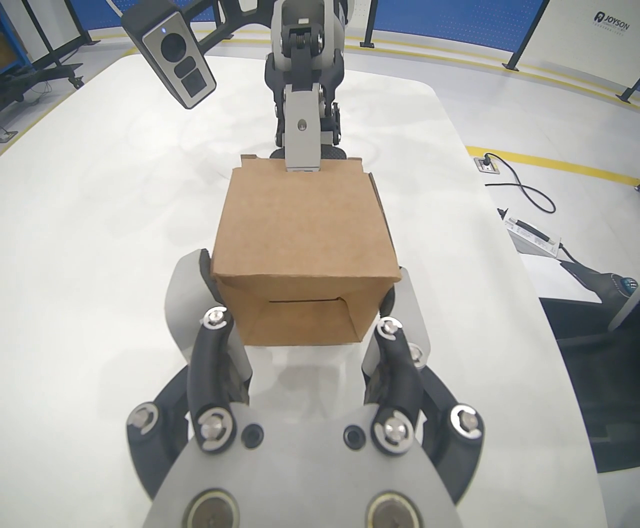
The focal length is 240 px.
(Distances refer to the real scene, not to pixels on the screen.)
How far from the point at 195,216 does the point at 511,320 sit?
289 millimetres

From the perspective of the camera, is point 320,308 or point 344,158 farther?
point 344,158

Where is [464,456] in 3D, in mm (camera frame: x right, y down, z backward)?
(42, 50, -60)

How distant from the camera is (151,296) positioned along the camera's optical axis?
0.583 ft

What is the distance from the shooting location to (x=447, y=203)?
0.850 feet

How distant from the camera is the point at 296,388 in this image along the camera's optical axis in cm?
15.2

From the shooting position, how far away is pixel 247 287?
107 millimetres

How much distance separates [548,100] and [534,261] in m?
2.528

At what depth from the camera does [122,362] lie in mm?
152

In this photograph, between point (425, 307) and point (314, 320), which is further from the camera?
point (425, 307)

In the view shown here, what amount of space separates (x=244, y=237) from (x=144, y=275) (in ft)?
0.413

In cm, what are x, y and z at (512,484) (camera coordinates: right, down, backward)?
(12.5, 13.1, -12.8)

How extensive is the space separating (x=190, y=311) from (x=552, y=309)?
2.200 ft

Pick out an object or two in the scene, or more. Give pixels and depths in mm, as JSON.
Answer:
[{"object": "carton", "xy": [300, 235], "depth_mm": 115}]

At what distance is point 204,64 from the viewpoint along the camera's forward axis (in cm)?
17.2

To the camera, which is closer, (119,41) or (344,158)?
(344,158)

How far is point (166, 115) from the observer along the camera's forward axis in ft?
1.020

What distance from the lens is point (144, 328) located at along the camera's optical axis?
165 millimetres
